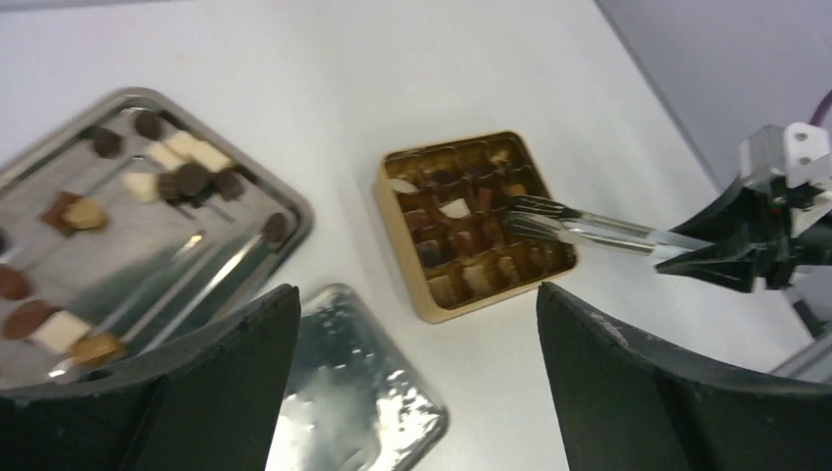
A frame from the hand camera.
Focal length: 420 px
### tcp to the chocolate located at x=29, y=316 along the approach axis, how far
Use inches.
about 3.7 in

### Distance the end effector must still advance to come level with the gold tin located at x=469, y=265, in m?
about 0.179 m

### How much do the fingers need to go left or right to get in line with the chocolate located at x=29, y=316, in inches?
left 12.8 in

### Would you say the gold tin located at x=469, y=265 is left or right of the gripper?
right

